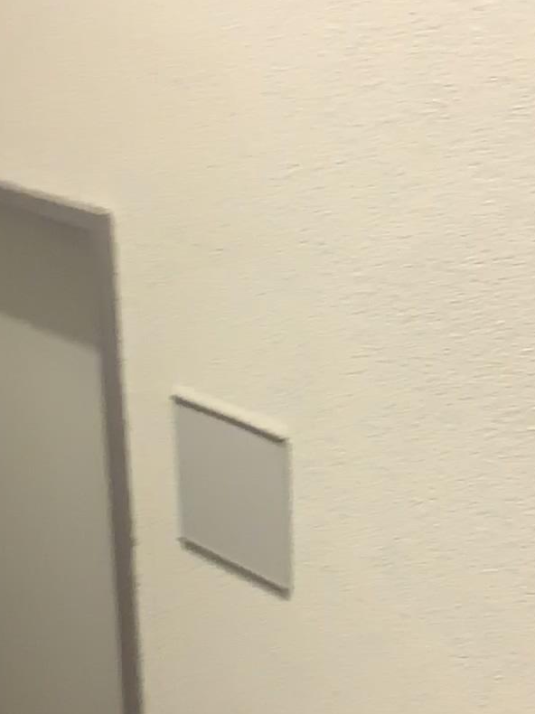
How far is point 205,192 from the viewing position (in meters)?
1.68

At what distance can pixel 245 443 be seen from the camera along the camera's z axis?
174cm

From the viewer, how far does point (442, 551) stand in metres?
1.56

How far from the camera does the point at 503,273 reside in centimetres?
140

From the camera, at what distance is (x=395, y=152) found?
1.46m

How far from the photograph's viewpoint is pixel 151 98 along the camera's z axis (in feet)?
5.62

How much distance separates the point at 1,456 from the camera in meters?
2.47

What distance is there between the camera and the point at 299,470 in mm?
1686

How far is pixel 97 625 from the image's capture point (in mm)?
2354
